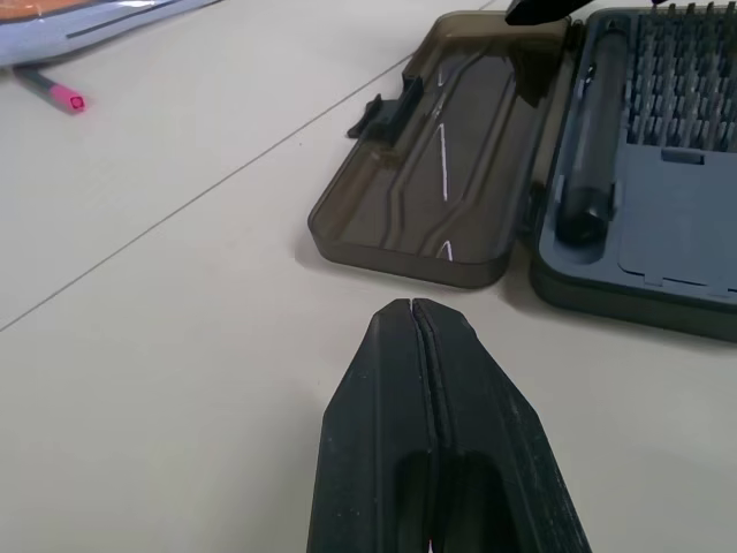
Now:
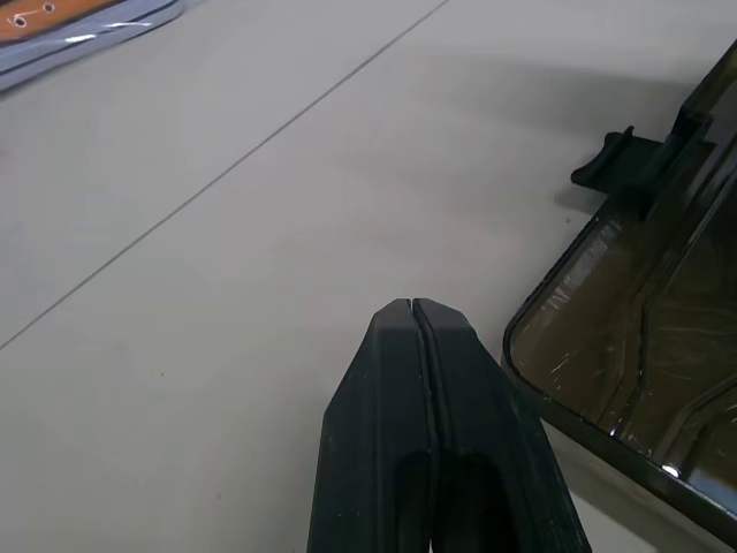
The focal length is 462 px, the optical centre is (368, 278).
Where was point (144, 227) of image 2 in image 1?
[208, 202]
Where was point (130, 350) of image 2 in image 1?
[207, 316]
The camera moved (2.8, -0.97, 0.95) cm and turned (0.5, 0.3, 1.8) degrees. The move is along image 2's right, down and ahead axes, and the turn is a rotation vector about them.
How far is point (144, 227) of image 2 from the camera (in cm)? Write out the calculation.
In image 1: (208, 202)
Lens distortion: small
Corrected for the turn = (208, 202) rotated by (-0.5, -0.3, -1.8) degrees = (203, 211)
Parallax in x = 203 - 144 = 59 px
Pixels from centre = 203 - 368 = -165 px
Depth = (focal length × move right - pixels from centre × move ahead) / parallax = (462 × 2.8 - (-165) × 0.95) / 59 = (1293.6 - (-156.75)) / 59 = 1450.35 / 59 = 24.6 cm
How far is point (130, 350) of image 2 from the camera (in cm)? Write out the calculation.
In image 1: (207, 316)
Lens distortion: small
Corrected for the turn = (207, 316) rotated by (-0.5, -0.3, -1.8) degrees = (205, 325)
Parallax in x = 205 - 130 = 75 px
Pixels from centre = 205 - 368 = -163 px
Depth = (focal length × move right - pixels from centre × move ahead) / parallax = (462 × 2.8 - (-163) × 0.95) / 75 = (1293.6 - (-154.85)) / 75 = 1448.45 / 75 = 19.3 cm
